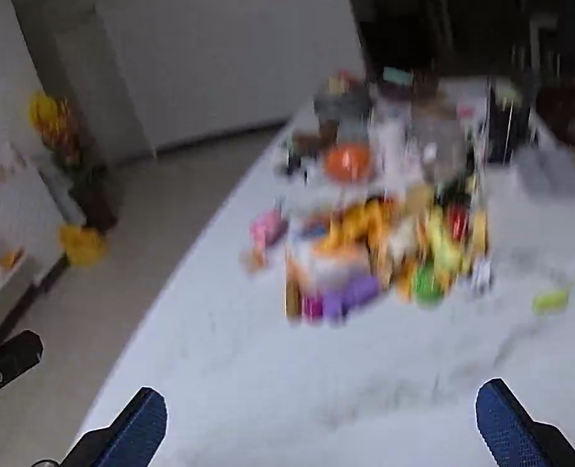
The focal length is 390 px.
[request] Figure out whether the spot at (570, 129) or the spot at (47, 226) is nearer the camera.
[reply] The spot at (570, 129)
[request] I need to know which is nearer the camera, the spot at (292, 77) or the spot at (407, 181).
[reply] The spot at (407, 181)
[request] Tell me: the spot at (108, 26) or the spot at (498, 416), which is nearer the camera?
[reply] The spot at (498, 416)
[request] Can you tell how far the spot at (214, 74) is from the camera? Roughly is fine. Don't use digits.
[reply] Eleven feet
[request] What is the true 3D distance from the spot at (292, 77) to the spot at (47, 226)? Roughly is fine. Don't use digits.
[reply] Eight feet
